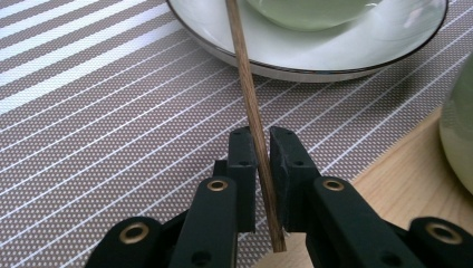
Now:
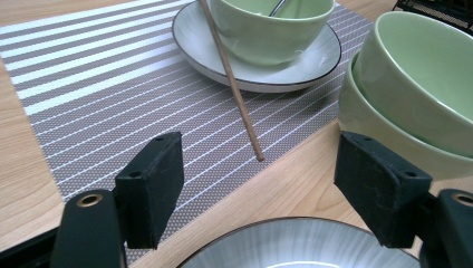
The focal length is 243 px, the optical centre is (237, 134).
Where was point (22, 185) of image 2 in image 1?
out of view
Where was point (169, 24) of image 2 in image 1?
out of view
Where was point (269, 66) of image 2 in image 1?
[316, 30]
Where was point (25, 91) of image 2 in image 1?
out of view
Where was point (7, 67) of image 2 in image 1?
out of view
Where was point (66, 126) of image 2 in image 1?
[7, 152]
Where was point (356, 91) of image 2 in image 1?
out of view
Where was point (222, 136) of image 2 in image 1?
hidden
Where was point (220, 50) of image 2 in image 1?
[235, 12]
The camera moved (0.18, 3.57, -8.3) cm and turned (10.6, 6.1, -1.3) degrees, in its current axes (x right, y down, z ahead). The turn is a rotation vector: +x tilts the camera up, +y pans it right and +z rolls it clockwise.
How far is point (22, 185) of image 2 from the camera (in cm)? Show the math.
Same point in image 1: out of view, so can't triangulate
Depth by eye ≈ 16.3 cm
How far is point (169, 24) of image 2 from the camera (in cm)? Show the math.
Same point in image 1: out of view, so can't triangulate
Depth by eye ≈ 30.6 cm
